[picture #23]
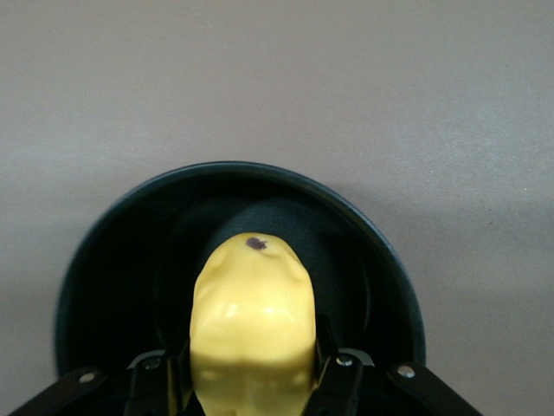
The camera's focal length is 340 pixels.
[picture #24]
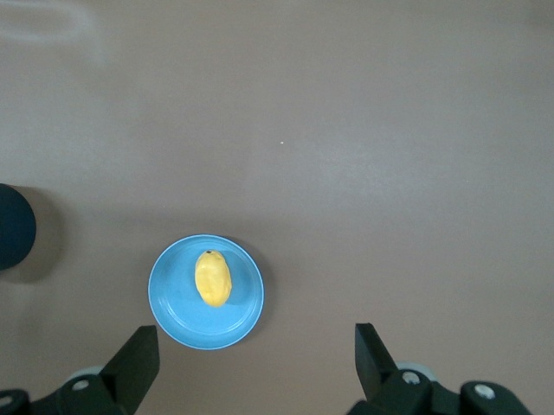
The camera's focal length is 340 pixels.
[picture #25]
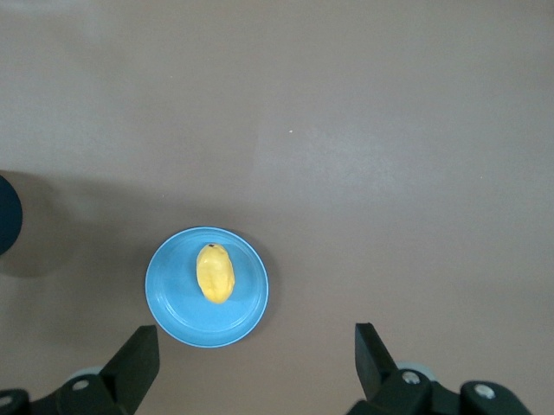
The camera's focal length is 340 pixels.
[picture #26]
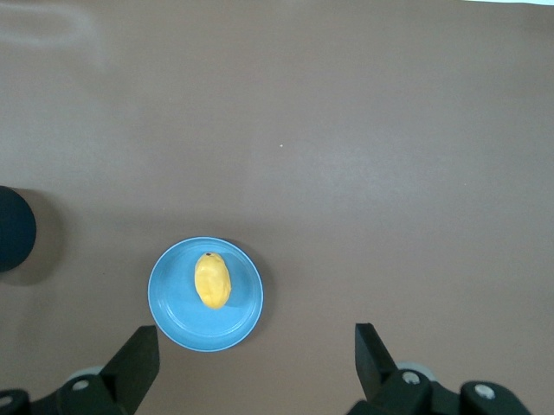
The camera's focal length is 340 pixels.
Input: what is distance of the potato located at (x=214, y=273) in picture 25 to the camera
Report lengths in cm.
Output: 48.5 centimeters
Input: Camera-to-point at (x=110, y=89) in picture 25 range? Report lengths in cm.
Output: 53.2 centimeters
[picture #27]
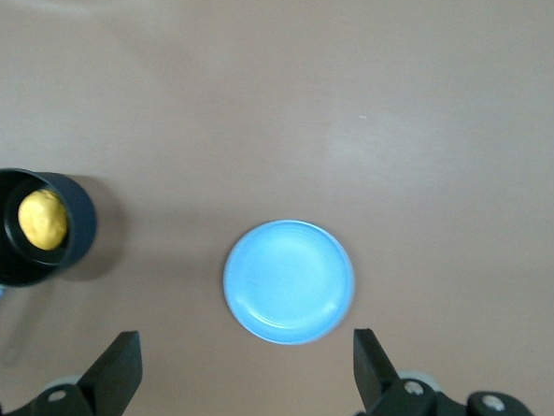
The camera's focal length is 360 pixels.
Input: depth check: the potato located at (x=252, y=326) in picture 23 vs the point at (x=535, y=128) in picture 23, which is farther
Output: the point at (x=535, y=128) in picture 23
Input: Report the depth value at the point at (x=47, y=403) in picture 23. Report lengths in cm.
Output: 9.5 centimeters
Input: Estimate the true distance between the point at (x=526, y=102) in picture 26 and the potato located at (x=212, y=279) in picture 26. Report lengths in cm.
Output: 58.2 centimeters
